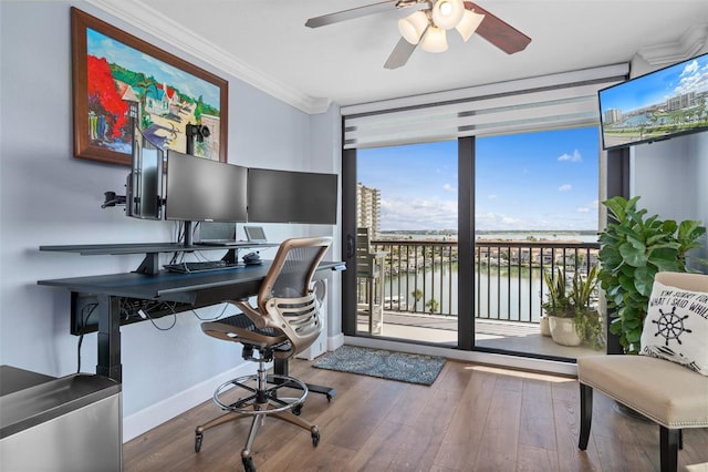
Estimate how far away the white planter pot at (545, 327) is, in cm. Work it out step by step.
Edge pixels: (542, 315), (546, 337)
Real span: about 20.5 cm
Span in the image = sqrt((546 - 542)^2 + (337 - 315)^2) = 22 px
Focal length: about 380 px
Distance from the camera = focal length * real span / span in the image = 380 * 20.5 / 22 = 354.1 cm
